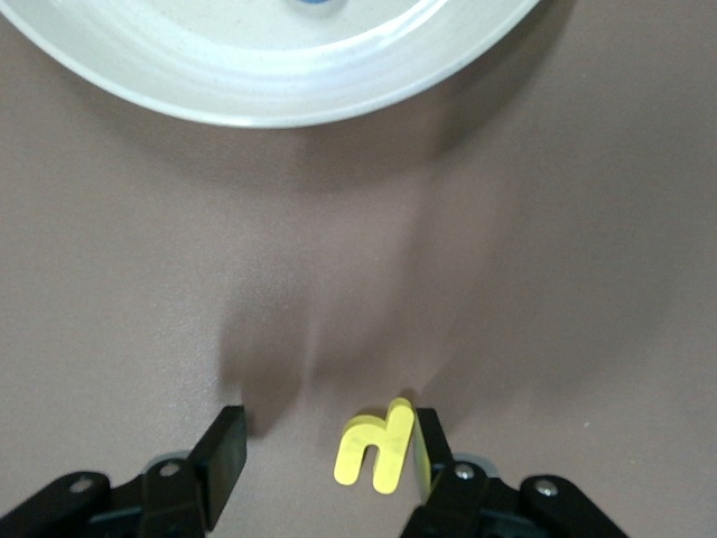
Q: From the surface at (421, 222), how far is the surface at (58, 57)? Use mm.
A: Roughly 118 mm.
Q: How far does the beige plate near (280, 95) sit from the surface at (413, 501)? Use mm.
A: Roughly 149 mm.
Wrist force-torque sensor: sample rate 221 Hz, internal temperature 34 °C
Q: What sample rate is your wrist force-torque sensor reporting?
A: 221 Hz
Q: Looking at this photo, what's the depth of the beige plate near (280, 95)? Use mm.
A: Roughly 131 mm.
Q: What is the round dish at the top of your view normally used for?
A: It is normally used for holding or serving food.
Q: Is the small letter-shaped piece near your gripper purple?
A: No, the small letter-shaped piece is yellow.
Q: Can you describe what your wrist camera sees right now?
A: I see a plain greyish-brown surface with part of a pale round dish at the top edge and soft shadows below it. My two black gripper fingers reach in from the bottom, and a small yellow letter-shaped piece is next to the right one.
